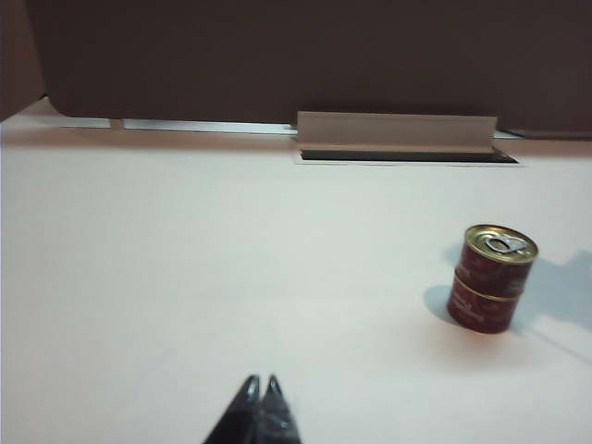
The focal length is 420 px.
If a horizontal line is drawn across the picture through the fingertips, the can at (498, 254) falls above it.
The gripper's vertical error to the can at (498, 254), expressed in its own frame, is 99 mm down.
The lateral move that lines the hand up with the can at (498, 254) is 156 mm right.
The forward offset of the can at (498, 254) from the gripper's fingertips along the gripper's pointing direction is 208 mm.
